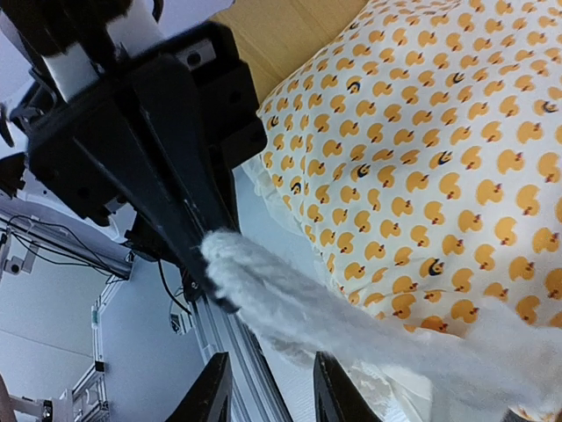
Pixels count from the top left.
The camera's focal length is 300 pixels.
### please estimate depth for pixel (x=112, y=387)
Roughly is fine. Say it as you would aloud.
sixty centimetres

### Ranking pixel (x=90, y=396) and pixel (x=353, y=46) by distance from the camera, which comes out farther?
pixel (x=90, y=396)

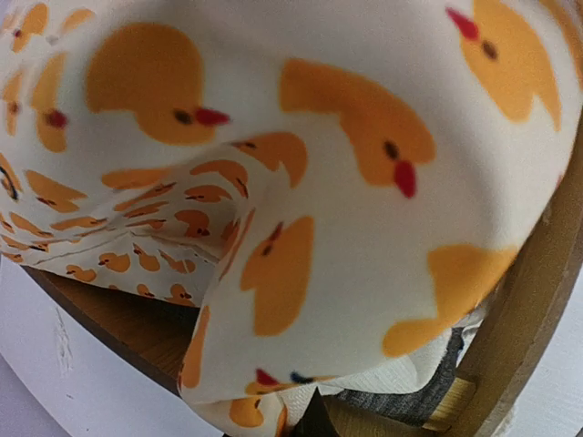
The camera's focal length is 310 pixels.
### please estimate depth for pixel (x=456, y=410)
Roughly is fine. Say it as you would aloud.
eleven centimetres

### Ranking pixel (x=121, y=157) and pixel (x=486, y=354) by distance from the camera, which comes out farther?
pixel (x=486, y=354)

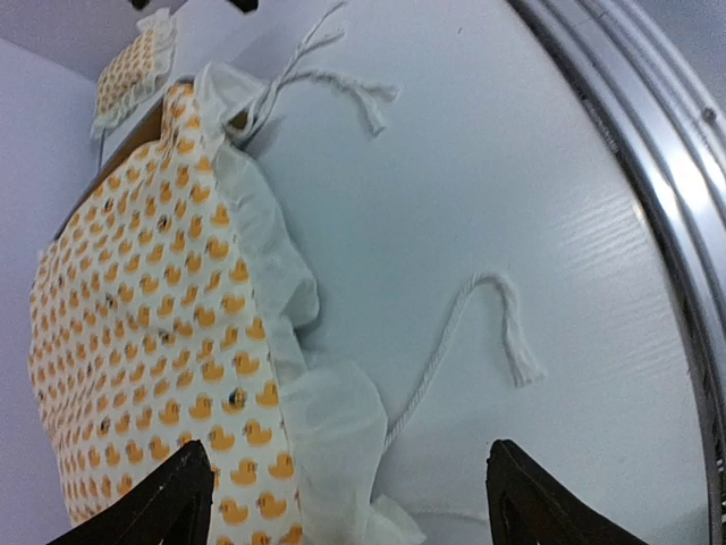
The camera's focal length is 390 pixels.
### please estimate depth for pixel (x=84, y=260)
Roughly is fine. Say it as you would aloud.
thirty centimetres

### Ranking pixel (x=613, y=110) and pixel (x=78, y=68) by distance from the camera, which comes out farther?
pixel (x=78, y=68)

